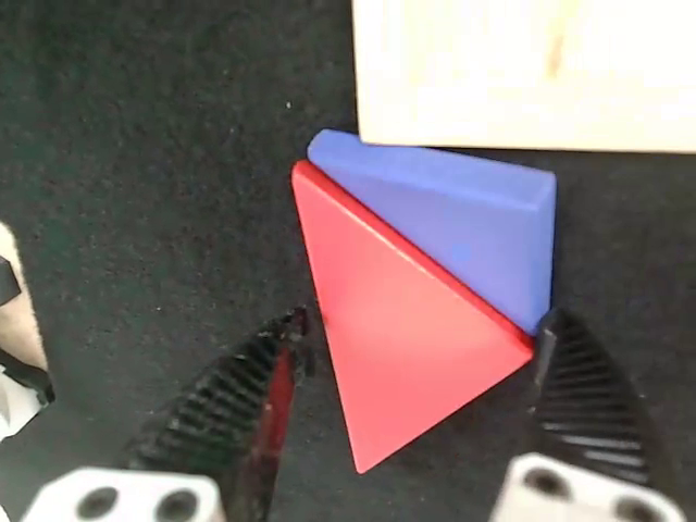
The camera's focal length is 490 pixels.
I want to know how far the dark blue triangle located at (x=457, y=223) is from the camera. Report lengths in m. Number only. 0.101
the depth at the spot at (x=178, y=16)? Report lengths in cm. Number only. 10.0
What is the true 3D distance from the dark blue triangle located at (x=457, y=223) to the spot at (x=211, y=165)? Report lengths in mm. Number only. 58
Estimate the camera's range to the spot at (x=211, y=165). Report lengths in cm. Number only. 11.6
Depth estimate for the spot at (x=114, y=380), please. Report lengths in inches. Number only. 6.7
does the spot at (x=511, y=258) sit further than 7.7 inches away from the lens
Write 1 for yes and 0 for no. 0
